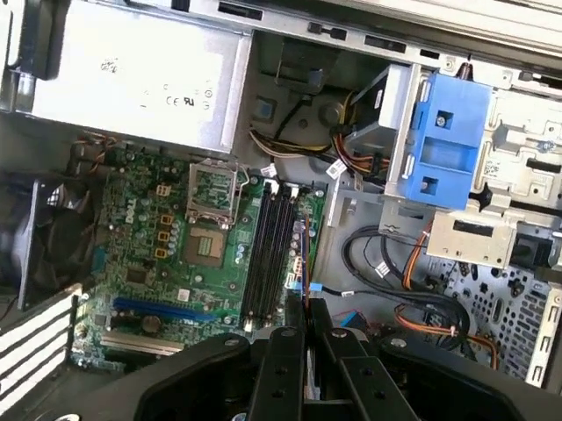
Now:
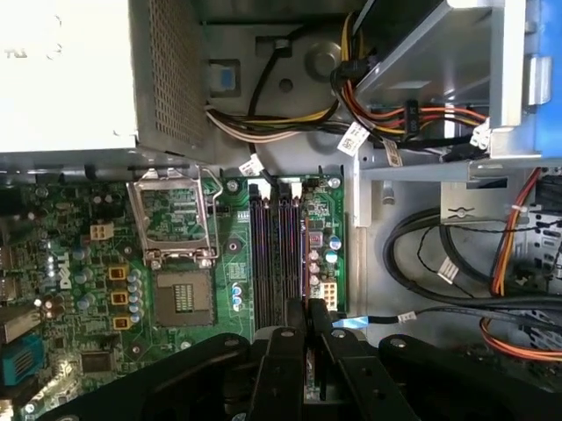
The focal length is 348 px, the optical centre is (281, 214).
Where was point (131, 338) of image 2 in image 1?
[162, 266]
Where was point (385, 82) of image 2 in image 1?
[360, 141]
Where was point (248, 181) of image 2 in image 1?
[265, 180]
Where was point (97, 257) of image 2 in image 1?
[154, 206]
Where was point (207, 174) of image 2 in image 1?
[241, 170]
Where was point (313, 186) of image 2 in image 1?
[306, 192]
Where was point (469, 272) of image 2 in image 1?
[394, 271]
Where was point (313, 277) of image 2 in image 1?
[292, 251]
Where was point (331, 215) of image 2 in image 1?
[313, 214]
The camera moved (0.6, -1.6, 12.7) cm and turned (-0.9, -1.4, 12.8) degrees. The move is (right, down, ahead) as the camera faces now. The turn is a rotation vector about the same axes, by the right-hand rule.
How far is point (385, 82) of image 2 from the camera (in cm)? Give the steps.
In image 1: (360, 141)
Lens distortion: small
Corrected for the turn = (360, 141) rotated by (0.9, 1.4, -12.8) degrees = (350, 118)
Parallax in y = 118 - 82 = 36 px
Pixels from centre = 118 - 214 = -96 px
Depth = (focal length × move down - pixels from centre × move ahead) / parallax = (348 × (-1.6) - (-96) × 12.7) / 36 = (-556.8 - (-1219.2)) / 36 = 662.4 / 36 = 18.4 cm
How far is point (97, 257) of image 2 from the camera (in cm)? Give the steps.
In image 1: (154, 206)
Lens distortion: small
Corrected for the turn = (154, 206) rotated by (0.9, 1.4, -12.8) degrees = (164, 228)
Parallax in x = 164 - 97 = 67 px
Pixels from centre = 164 - 281 = -117 px
Depth = (focal length × move right - pixels from centre × move ahead) / parallax = (348 × 0.6 - (-117) × 12.7) / 67 = (208.8 - (-1485.9)) / 67 = 1694.7 / 67 = 25.3 cm
